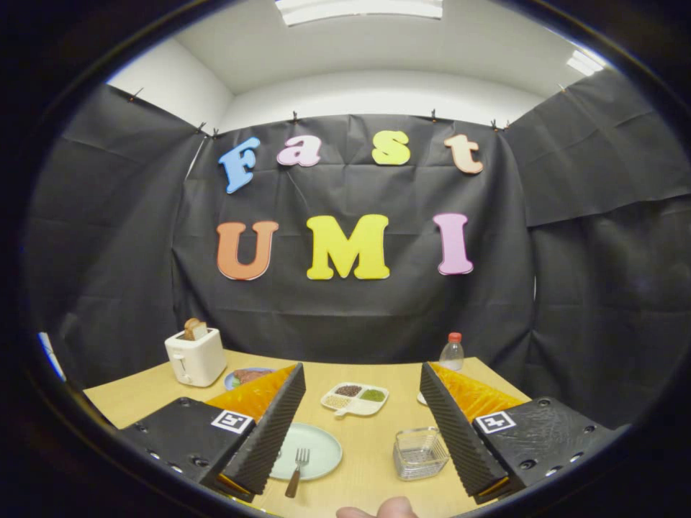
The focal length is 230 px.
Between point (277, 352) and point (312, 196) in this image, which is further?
point (312, 196)

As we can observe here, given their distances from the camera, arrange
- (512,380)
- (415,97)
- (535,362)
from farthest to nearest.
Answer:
1. (415,97)
2. (512,380)
3. (535,362)

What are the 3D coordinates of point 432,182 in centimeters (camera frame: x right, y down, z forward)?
(41.1, -43.1, 101.4)

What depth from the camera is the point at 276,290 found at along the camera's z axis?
3.164 feet

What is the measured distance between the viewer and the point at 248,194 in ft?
3.621

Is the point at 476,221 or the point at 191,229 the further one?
the point at 191,229

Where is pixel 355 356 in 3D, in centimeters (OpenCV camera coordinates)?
(3.4, 46.1, 88.0)

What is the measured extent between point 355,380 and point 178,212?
4.616 ft

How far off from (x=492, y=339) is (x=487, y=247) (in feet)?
1.574

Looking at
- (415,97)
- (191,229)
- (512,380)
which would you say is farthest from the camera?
(415,97)

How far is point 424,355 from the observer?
849 millimetres

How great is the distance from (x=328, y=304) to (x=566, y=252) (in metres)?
1.031

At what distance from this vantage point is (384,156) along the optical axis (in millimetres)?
1084

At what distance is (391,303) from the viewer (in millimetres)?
906

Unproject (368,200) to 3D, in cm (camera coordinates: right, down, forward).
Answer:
(9.9, -30.6, 102.2)

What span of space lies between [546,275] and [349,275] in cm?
87.9

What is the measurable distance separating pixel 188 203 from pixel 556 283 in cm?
196.7

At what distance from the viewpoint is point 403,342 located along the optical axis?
87.0cm

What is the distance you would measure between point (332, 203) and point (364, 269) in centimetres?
37.8

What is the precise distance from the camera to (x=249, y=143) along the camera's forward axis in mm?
1226

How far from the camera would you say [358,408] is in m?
0.441

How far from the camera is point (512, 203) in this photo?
35.51 inches
